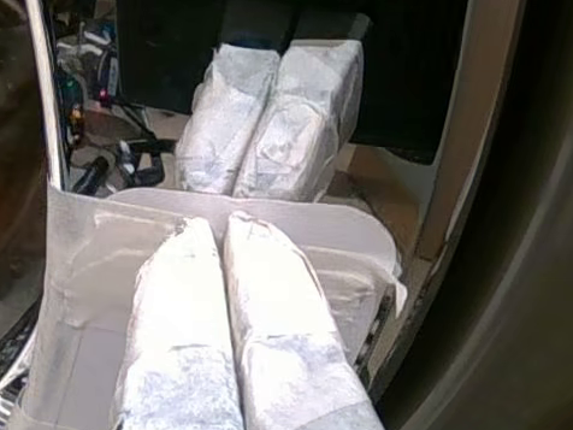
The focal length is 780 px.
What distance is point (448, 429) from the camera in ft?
0.645

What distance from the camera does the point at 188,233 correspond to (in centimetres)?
14.0

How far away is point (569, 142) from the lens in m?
0.139

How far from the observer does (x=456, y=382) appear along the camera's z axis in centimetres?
18.2

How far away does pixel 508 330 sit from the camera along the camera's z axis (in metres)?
0.172

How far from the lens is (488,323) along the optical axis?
170mm

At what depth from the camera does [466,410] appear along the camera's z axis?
0.191 meters

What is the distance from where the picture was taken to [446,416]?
0.629 ft
